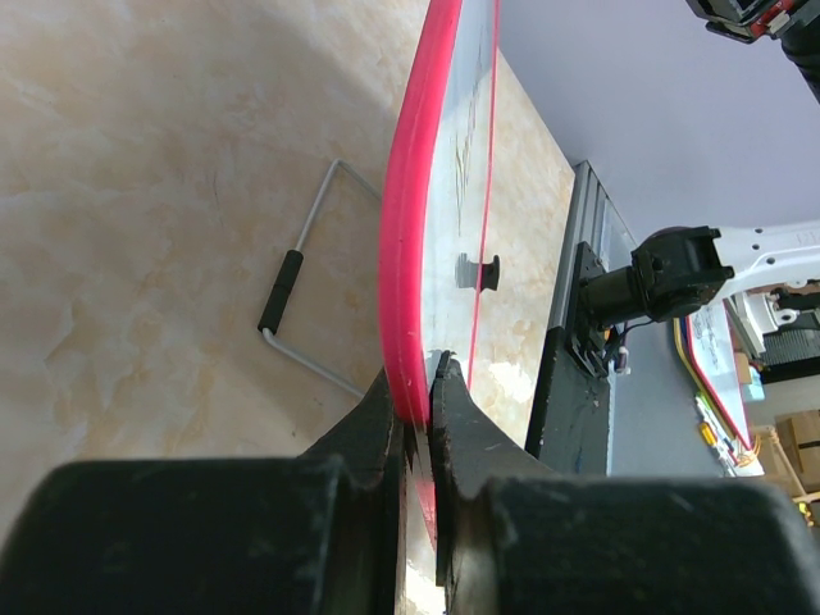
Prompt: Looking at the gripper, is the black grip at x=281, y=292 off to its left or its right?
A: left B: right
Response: A

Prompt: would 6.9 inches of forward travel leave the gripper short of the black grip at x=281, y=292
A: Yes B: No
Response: B

